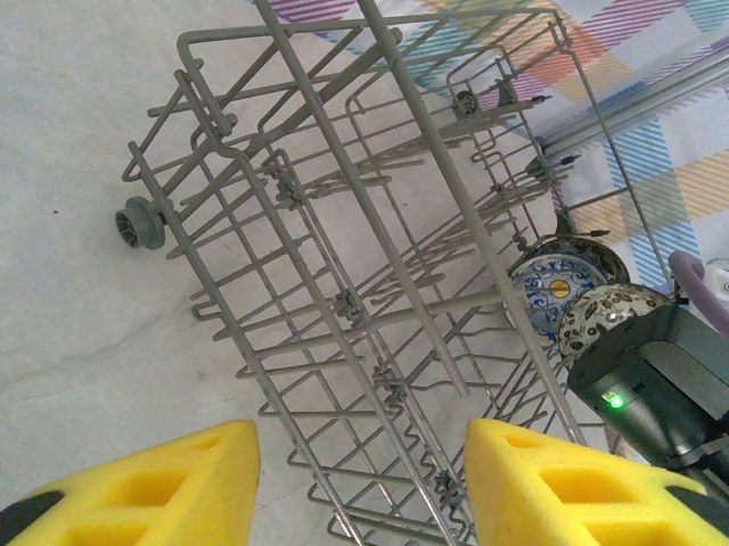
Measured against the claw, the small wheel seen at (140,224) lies left.
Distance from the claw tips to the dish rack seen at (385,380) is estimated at 11.4 inches.
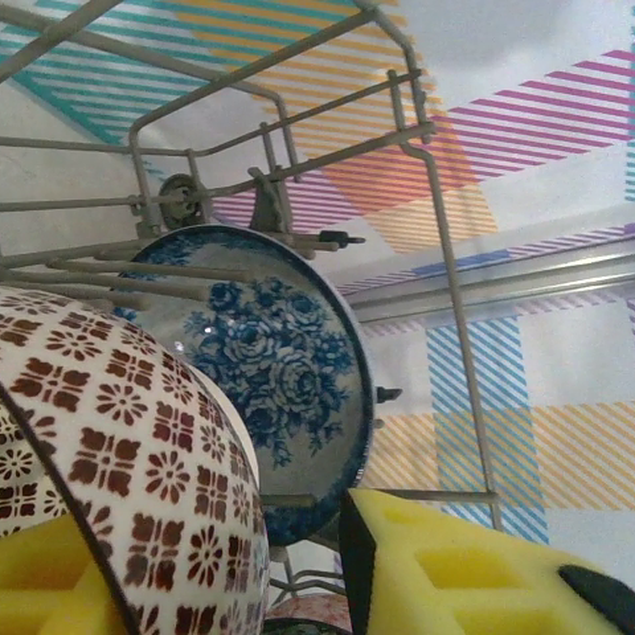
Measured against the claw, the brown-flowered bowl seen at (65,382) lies left.
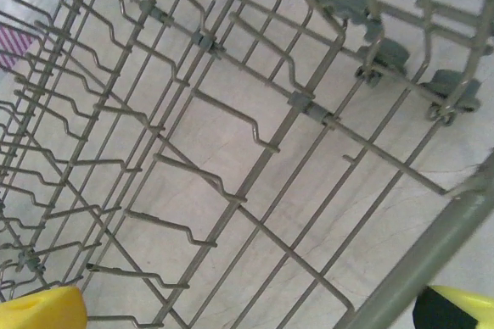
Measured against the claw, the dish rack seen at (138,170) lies left.
